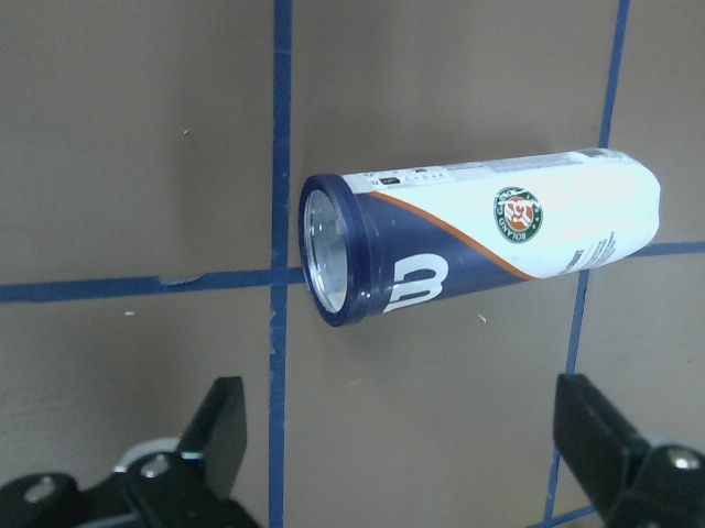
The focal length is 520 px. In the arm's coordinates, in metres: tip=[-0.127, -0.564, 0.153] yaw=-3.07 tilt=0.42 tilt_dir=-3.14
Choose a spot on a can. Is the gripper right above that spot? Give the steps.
Can: pixel (392, 241)
Spot straight below the gripper: (279, 275)
Error right in the image ≈ 0.036 m
Error up in the image ≈ 0.029 m
Image right, in the arm's axes = (cos(yaw), sin(yaw)) = (cos(-3.07), sin(-3.07)) = (-0.997, -0.072)
Image up, in the arm's axes = (-sin(yaw), cos(yaw)) = (0.072, -0.997)
Move = error right · image right + error up · image up = 0.036 · (-0.997, -0.072) + 0.029 · (0.072, -0.997) = (-0.034, -0.032) m
Target = tip + move = (-0.127, -0.564) + (-0.034, -0.032) = (-0.161, -0.596) m
Distance to move = √((-0.034)² + (-0.032)²) = 0.047 m
Lined up (within 0.02 m)? 0.047 ≥ 0.02, so no
